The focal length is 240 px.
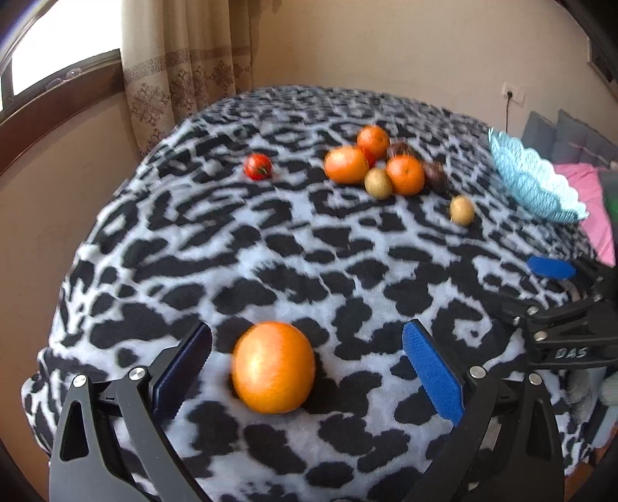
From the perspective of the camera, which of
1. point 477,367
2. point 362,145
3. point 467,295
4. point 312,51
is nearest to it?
point 477,367

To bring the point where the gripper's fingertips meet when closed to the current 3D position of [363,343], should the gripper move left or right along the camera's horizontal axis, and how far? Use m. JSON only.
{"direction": "right", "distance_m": 0.032}

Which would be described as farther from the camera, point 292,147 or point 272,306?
point 292,147

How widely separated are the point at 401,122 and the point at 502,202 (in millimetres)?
220

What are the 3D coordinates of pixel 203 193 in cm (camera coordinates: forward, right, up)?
(20.0, -9.4, 5.6)

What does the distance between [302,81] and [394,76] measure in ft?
1.66

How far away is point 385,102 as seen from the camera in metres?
0.45

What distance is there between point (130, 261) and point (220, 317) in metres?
0.09

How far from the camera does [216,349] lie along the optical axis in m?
0.12

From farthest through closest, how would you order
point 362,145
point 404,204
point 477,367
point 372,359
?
point 362,145 > point 404,204 > point 372,359 > point 477,367

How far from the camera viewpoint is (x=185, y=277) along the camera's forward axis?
0.14 meters

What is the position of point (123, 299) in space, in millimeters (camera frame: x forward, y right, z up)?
(124, -124, -30)

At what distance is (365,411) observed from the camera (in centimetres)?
9.7

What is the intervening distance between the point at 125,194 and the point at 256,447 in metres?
0.26

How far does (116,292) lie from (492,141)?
455 millimetres

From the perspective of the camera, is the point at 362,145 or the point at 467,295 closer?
the point at 467,295

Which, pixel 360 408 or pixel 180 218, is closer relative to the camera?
pixel 360 408

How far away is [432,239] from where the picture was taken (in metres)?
0.17

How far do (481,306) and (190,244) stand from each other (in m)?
0.21

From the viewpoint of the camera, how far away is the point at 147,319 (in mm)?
119

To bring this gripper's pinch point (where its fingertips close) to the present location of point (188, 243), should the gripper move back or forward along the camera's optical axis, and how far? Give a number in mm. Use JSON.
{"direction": "forward", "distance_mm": 28}

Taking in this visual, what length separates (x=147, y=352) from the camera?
10.6 cm

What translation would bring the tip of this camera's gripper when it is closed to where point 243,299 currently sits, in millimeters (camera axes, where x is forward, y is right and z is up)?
(5, -37, 8)

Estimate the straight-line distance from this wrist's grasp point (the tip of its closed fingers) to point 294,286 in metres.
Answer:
0.02

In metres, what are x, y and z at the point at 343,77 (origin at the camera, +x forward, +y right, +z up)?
(1.002, 0.198, 0.953)

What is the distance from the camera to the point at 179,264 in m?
0.15

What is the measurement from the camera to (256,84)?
3.619 feet
